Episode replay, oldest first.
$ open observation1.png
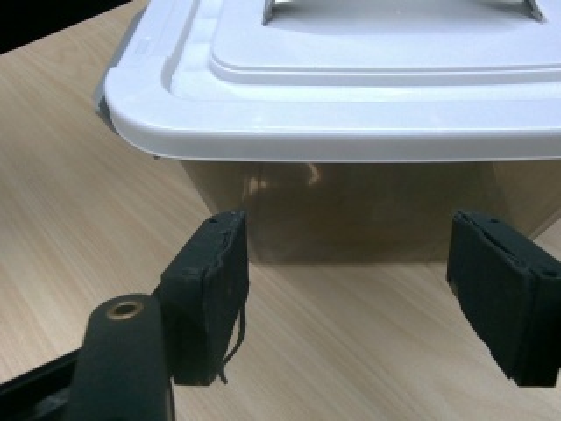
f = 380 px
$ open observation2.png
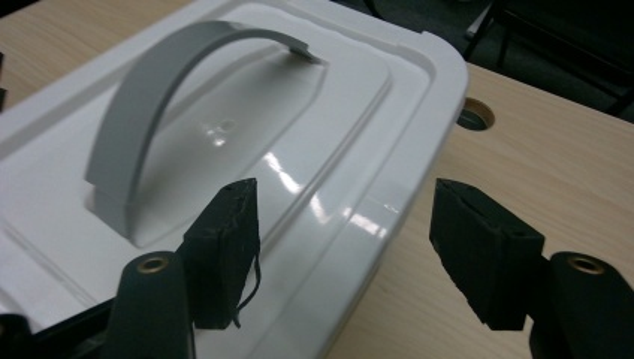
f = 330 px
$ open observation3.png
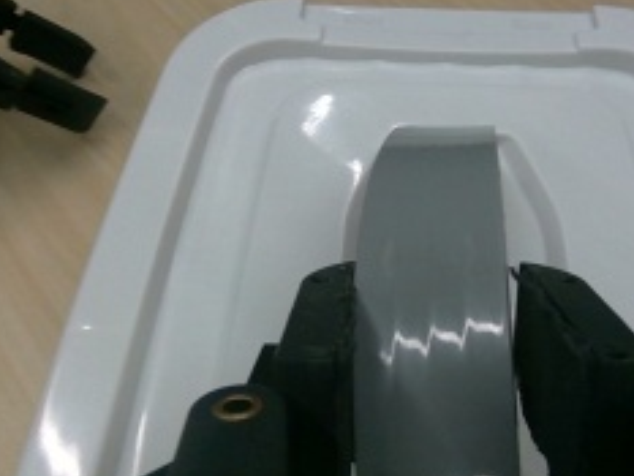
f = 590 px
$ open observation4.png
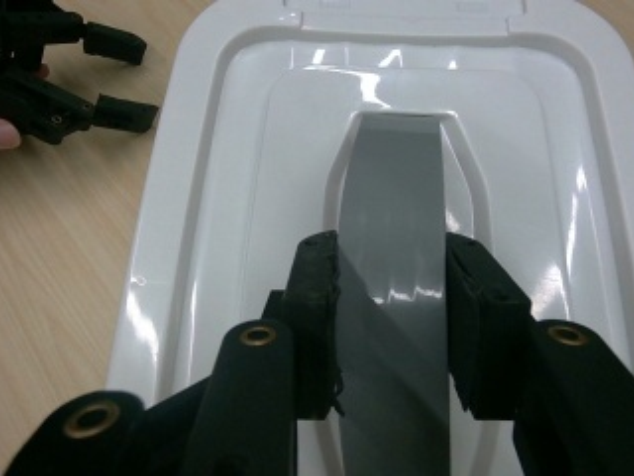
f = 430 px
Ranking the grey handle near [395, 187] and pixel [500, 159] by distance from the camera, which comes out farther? Pixel [500, 159]
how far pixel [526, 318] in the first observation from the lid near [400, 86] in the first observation ~11.2 cm
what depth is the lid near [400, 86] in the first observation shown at ~15.3 cm
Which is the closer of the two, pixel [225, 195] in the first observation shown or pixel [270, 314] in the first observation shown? Pixel [225, 195] in the first observation shown
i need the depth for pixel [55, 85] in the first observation ~38.2 cm
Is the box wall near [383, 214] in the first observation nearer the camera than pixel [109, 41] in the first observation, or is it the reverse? The box wall near [383, 214] in the first observation
